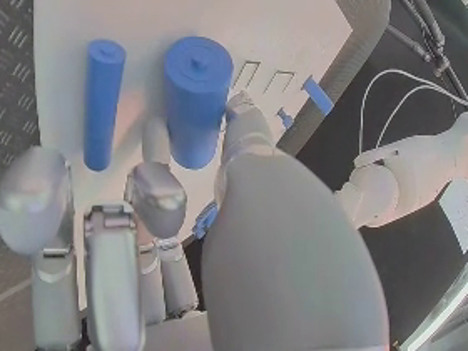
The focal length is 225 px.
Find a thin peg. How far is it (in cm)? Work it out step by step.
Location: (101, 102)
Edges: (100, 171), (106, 41)
Size in pixels = sqrt((106 - 100)^2 + (171 - 41)^2) = 130 px
Physical size ≈ 4.9 cm
Depth = focal length * physical size / size in pixels = 225 * 4.9 / 130 = 8.5 cm
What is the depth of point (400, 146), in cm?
31.4
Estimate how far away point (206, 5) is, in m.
0.099
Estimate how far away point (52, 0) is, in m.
0.055
